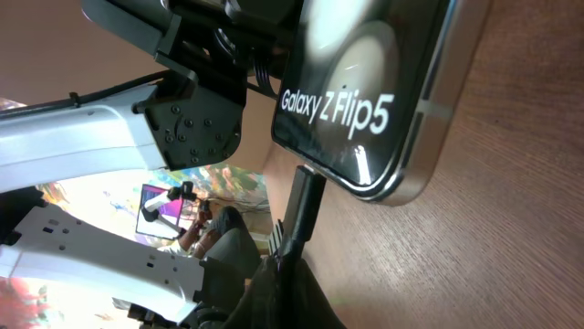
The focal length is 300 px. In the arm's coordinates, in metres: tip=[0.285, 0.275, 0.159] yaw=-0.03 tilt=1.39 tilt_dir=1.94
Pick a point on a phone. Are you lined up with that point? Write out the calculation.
Phone: at (380, 59)
Going straight down, the gripper lands: right of the picture
Error right in the picture ≈ 0.068 m (as if seen from straight overhead; perspective puts the point's pixel left of the landing spot)
Error up in the picture ≈ 0.013 m
Picture right, in the arm's axes = (cos(yaw), sin(yaw)) = (cos(-0.03), sin(-0.03)) = (1.000, -0.030)
Picture up, in the arm's axes = (-sin(yaw), cos(yaw)) = (0.030, 1.000)
Move = error right * picture right + error up * picture up = 0.068 * (1.000, -0.030) + 0.013 * (0.030, 1.000) = (0.068, 0.011) m
Target = tip + move = (0.285, 0.275) + (0.068, 0.011) = (0.353, 0.286) m
Length of the move = sqrt(0.068^2 + 0.011^2) = 0.069 m
Lined up (within 0.02 m)? 0.069 >= 0.02, so no
